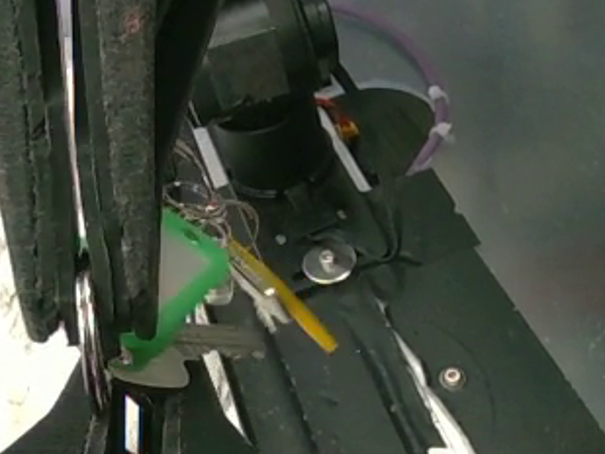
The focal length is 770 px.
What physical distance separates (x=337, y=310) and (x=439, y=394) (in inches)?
2.92

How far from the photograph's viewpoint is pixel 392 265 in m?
0.440

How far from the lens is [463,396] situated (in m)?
0.383

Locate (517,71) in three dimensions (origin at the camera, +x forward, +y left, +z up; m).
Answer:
(0.524, -0.136, 0.099)

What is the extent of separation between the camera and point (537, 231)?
1.440 feet

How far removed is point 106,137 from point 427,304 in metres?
0.344

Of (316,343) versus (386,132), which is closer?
(316,343)

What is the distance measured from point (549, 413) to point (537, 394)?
1.1 cm

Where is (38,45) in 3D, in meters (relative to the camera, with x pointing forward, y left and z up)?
(0.089, 0.031, 0.022)

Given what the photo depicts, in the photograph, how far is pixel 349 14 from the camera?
599mm

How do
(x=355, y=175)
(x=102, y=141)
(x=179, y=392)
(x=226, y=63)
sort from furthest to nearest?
(x=355, y=175) > (x=226, y=63) > (x=179, y=392) > (x=102, y=141)

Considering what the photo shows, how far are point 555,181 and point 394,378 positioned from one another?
0.499 ft

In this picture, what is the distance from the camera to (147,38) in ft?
0.305

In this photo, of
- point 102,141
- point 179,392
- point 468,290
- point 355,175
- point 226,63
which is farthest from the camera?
point 355,175

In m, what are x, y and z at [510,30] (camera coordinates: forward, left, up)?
(0.552, -0.137, 0.132)

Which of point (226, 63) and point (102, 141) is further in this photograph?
point (226, 63)

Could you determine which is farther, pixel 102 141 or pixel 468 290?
pixel 468 290

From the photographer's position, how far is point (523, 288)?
41.7cm

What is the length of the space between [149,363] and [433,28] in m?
0.494

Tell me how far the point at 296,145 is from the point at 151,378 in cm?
34.7

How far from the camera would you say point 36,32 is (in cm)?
8.9

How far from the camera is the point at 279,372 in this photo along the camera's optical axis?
0.415 metres

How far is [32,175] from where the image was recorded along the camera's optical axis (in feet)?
0.300
